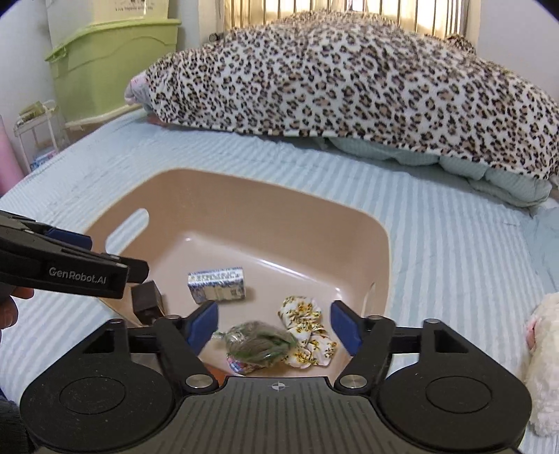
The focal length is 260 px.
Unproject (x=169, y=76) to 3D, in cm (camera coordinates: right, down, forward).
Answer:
(-35.3, -54.3, 66.0)

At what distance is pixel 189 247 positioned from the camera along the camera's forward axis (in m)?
0.37

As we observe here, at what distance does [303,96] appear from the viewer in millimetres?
554

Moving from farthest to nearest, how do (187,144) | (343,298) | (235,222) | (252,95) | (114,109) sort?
(114,109), (187,144), (252,95), (235,222), (343,298)

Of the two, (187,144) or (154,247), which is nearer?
(154,247)

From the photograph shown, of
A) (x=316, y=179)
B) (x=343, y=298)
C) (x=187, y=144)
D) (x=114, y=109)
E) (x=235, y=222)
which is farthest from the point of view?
(x=114, y=109)

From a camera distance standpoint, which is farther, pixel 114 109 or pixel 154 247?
pixel 114 109

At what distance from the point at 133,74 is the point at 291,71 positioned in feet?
2.91

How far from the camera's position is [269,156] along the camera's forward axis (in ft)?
1.97

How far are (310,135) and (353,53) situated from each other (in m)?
0.24

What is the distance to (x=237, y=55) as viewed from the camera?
1.985 ft

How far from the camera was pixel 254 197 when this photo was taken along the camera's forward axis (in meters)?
0.31

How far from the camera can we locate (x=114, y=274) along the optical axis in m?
0.13

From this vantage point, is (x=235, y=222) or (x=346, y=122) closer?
(x=235, y=222)

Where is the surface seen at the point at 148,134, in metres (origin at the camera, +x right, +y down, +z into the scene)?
(-0.434, -0.364, 0.732)

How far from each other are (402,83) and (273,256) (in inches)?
18.69

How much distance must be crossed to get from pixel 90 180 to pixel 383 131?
72.9 cm

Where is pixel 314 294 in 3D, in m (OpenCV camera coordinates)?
(0.045, 0.062, 0.322)

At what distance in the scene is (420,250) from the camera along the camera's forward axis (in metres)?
0.38

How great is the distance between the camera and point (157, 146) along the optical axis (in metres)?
0.65

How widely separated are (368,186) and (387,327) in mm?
486

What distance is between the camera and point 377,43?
449mm

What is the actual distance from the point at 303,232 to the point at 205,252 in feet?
0.48
